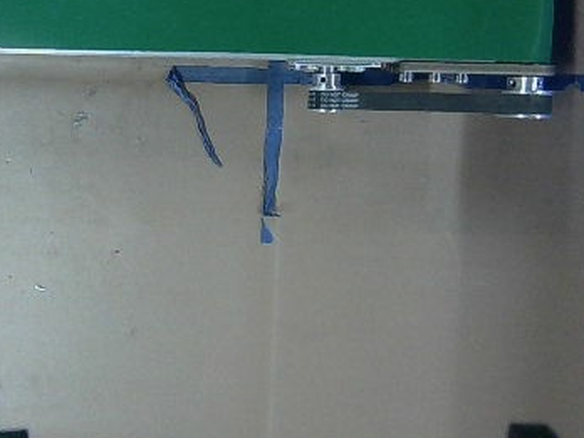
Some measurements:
Prompt: how about the point at (469, 190), is it farther than 22 cm from the camera
True or false?
Response: true

Prompt: How far into the scene is the point at (260, 291), counting from the camera? Report lengths in cm. A rough figure will do.
Response: 49 cm

Prompt: How far do you reckon the point at (435, 93) is from the point at (260, 291)? Report lengths in cm. A rough figure will do.
Response: 16 cm

Prompt: How far does the point at (113, 403) lie from the point of view of this shot? Report lengths in cm. A rough figure will do.
Response: 49 cm

Prompt: Report the depth value at the point at (170, 140). Report lengths in cm. A rough figure will do.
Response: 47 cm

